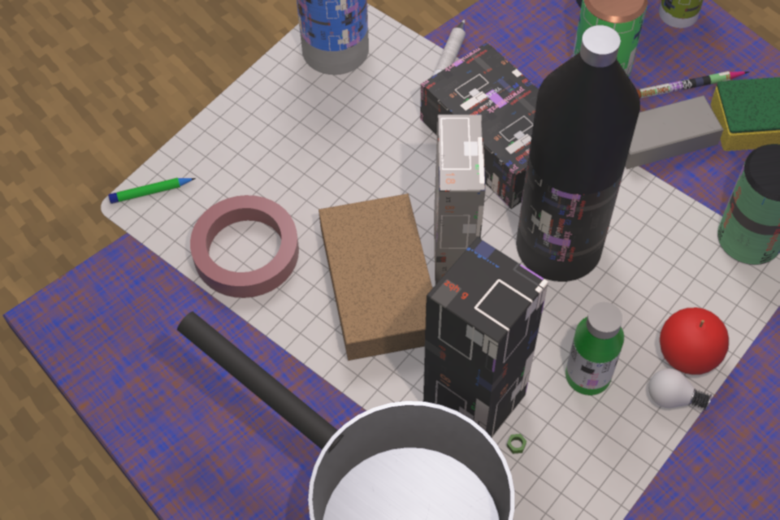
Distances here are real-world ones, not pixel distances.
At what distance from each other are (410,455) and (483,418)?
89mm

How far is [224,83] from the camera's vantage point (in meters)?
2.31

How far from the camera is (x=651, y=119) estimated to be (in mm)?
1282

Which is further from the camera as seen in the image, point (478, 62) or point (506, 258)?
point (478, 62)

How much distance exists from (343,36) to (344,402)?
1.328 ft

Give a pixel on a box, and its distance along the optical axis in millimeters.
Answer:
(482,335), 948 millimeters

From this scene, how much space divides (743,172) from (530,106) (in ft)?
0.76

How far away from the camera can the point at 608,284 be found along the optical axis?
1.21m

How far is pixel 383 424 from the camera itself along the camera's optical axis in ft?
3.51

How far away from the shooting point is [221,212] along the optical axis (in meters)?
1.23

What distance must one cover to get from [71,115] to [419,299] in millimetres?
1310

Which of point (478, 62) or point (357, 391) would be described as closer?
point (357, 391)

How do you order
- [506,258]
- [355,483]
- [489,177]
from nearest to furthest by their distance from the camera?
[506,258], [355,483], [489,177]

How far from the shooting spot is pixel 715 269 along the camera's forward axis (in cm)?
122.0

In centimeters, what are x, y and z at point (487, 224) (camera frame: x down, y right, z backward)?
(-3.6, 10.0, -125.1)

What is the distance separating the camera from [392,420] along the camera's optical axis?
1.07 meters

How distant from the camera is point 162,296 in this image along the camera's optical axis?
1212 millimetres

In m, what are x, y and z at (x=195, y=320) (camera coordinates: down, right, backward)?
(0.053, -0.169, -1.056)

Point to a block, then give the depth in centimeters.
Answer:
(673, 132), 127.3 centimeters
